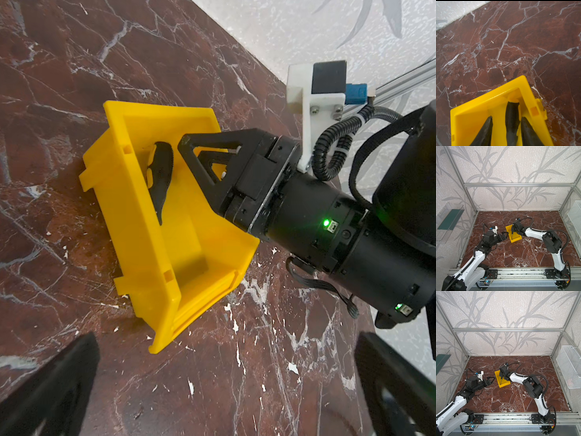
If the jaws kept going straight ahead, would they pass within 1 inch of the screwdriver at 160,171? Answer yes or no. no
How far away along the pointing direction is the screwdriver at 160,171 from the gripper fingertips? Still 7.4 inches.
